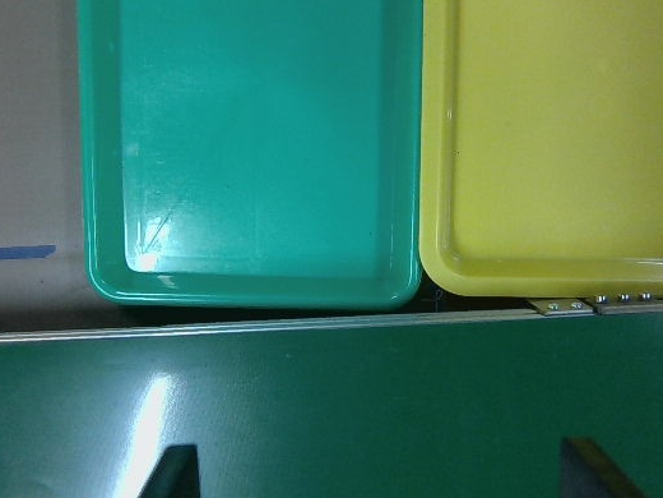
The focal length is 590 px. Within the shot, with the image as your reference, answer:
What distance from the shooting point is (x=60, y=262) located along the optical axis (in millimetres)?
476

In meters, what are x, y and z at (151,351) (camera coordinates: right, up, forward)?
(-0.123, -0.070, 0.406)

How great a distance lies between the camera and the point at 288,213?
1.502ft

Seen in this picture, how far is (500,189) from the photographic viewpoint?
445mm

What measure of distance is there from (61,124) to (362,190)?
0.788 feet

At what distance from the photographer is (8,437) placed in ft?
1.369

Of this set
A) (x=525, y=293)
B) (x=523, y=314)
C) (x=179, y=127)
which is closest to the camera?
(x=523, y=314)

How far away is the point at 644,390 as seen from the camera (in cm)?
39.3

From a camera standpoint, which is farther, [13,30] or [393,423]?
[13,30]

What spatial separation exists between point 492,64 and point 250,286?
24.5 cm

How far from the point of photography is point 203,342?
1.324 ft

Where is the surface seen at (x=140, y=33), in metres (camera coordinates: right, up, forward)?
(-0.144, 0.162, 0.445)

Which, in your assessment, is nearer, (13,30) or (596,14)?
(596,14)

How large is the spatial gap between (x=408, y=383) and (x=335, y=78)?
0.227 metres

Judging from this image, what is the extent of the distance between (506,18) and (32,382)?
0.424 metres

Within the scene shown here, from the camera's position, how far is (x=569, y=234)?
447mm

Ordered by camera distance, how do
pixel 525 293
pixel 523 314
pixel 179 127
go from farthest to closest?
pixel 179 127, pixel 525 293, pixel 523 314

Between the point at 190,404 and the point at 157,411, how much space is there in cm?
2.4

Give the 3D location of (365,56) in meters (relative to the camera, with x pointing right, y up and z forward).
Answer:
(0.025, 0.143, 0.439)

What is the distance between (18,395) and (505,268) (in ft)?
1.172

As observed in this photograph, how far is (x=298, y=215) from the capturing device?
0.457 metres

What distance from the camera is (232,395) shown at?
1.339 ft

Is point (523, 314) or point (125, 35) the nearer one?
point (523, 314)
